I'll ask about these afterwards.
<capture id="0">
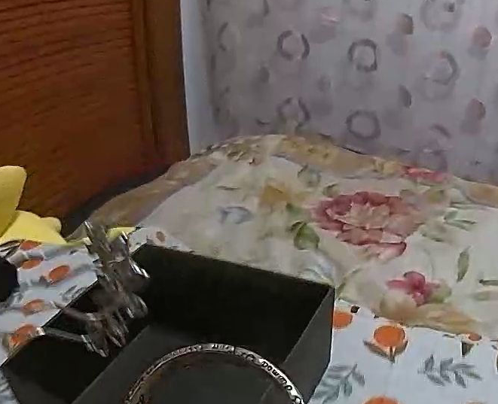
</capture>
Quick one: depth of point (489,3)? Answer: 1593 mm.
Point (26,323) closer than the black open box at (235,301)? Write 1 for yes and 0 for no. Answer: 0
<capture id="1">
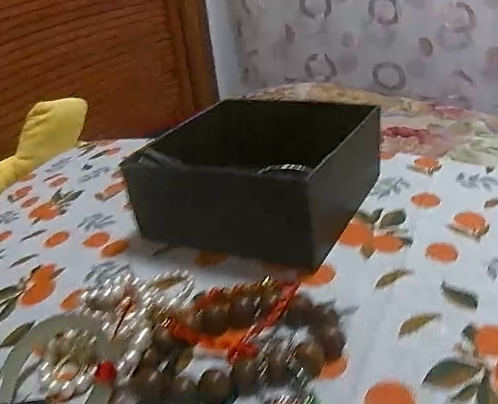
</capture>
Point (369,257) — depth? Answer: 253 mm.
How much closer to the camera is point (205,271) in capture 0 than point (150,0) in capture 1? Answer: 970 mm.
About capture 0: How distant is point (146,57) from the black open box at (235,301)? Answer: 1151 mm.
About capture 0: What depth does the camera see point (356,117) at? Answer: 2038 mm.
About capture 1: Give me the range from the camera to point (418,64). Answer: 1961 mm.
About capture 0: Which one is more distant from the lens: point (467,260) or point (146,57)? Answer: Point (146,57).
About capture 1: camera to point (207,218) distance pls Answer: 268 mm.
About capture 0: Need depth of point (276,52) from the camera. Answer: 2094 mm.
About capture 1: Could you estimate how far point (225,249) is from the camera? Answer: 275 mm.
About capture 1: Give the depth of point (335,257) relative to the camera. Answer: 258 mm.
